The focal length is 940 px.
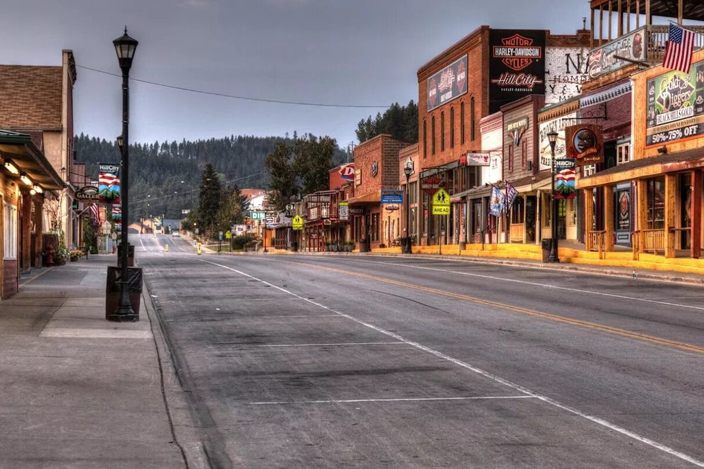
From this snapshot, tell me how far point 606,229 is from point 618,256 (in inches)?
60.2

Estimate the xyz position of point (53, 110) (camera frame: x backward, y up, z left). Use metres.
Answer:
(-53.81, 7.10, 17.06)

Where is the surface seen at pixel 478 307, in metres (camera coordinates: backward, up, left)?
(-19.64, -1.52, -2.63)

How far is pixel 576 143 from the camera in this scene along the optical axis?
4097cm

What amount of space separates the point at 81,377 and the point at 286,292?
13.3 meters

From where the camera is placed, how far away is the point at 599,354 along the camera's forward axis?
12.9 m

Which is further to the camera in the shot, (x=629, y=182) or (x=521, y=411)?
(x=629, y=182)

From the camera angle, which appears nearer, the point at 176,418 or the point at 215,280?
the point at 176,418

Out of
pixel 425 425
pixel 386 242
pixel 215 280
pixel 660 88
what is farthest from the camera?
pixel 386 242

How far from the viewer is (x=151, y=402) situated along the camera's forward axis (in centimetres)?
948

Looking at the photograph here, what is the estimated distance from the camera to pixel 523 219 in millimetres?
50435

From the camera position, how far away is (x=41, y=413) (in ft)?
28.5

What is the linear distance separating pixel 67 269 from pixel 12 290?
15039mm

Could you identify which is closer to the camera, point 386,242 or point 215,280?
point 215,280

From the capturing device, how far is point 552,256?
3796 cm

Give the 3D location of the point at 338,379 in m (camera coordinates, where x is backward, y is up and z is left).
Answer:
(-11.22, -1.72, 0.16)

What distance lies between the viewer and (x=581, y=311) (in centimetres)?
1879

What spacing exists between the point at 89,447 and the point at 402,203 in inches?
2601

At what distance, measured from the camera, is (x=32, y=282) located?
28.1 meters

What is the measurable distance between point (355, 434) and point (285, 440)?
24.8 inches

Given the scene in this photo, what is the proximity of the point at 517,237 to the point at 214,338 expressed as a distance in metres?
37.0

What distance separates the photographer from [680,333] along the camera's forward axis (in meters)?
15.3

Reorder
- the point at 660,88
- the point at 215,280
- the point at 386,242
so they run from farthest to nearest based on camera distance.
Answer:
1. the point at 386,242
2. the point at 660,88
3. the point at 215,280
